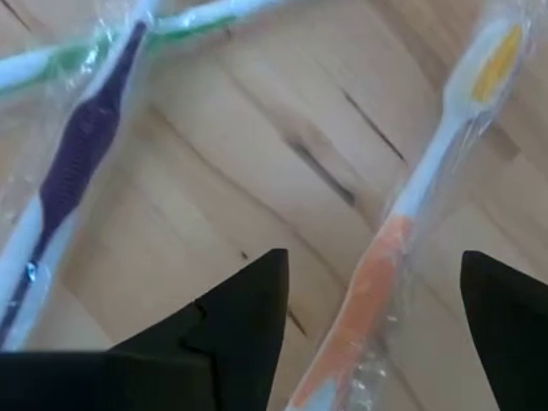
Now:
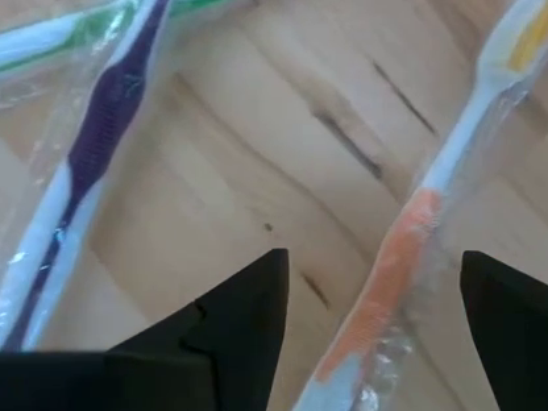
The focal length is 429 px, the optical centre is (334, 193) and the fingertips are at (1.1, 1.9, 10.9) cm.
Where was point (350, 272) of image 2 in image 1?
[324, 298]
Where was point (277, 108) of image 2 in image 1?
[251, 138]
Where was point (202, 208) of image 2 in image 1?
[176, 238]
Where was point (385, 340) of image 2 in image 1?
[360, 366]
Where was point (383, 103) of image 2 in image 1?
[355, 132]
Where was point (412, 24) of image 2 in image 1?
[382, 57]
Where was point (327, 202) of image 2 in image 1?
[301, 230]
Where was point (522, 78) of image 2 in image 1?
[486, 108]
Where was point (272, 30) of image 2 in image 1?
[245, 63]
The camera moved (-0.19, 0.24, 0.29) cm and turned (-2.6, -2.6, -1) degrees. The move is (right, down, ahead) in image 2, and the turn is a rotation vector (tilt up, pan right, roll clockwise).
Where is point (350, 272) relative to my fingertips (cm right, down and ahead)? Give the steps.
In image 1: (324, 298)
Lens distortion: small
Without the rotation = (324, 298) rotated by (2.6, 2.6, 1) degrees = (342, 278)
Parallax in x = 342 - 350 = -8 px, too small to triangulate
Depth ≈ 12.2 cm
Right of the camera = (x - centre x) · depth / focal length = (350 - 334) · 12.2 / 429 = 0.5 cm
Down from the camera = (y - centre y) · depth / focal length = (272 - 193) · 12.2 / 429 = 2.2 cm
From the fingertips = (right, down, depth) - fingertips = (0.5, 2.2, 12.2) - (1.1, 1.9, 10.9) = (-0.6, 0.3, 1.3) cm
Between the fingers? maybe
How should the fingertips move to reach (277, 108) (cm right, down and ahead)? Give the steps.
In image 1: (251, 138)
Lens distortion: small
Without the rotation = (251, 138) rotated by (2.6, 2.6, 1) degrees = (272, 117)
Parallax in y = 117 - 108 = 9 px, too small to triangulate
Depth ≈ 12.5 cm
Right of the camera = (x - centre x) · depth / focal length = (277 - 334) · 12.5 / 429 = -1.7 cm
Down from the camera = (y - centre y) · depth / focal length = (108 - 193) · 12.5 / 429 = -2.5 cm
From the fingertips = (right, down, depth) - fingertips = (-1.7, -2.5, 12.5) - (1.1, 1.9, 10.9) = (-2.8, -4.4, 1.6) cm
Between the fingers? no
